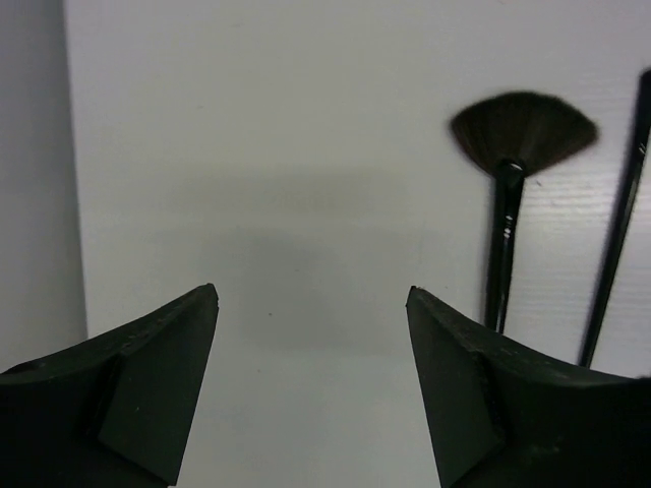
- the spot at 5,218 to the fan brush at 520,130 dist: 45.8 cm
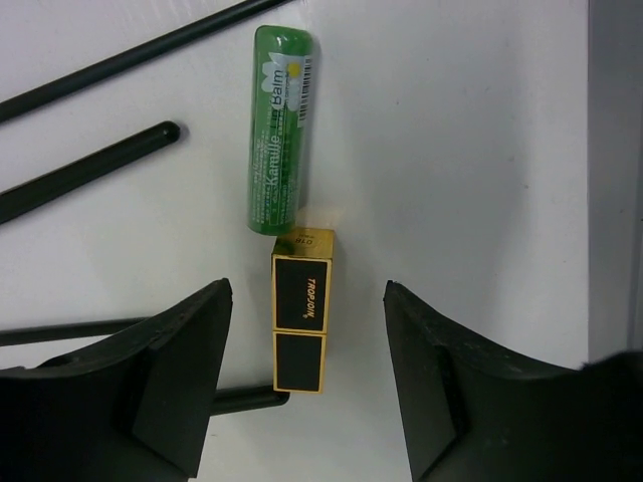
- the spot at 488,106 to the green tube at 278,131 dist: 7.4 cm
